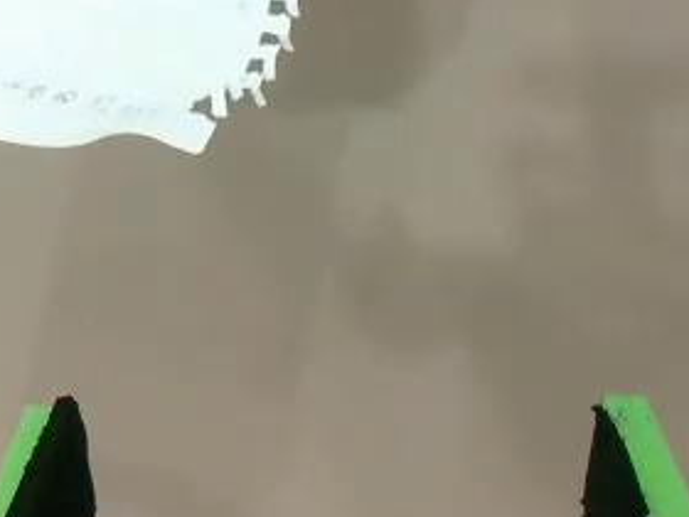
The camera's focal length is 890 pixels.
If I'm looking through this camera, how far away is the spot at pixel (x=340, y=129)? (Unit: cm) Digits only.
38.9
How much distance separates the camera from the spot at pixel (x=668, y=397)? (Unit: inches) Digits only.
14.4
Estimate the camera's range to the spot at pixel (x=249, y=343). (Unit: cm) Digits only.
41.3
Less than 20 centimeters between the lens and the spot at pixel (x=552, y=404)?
nope
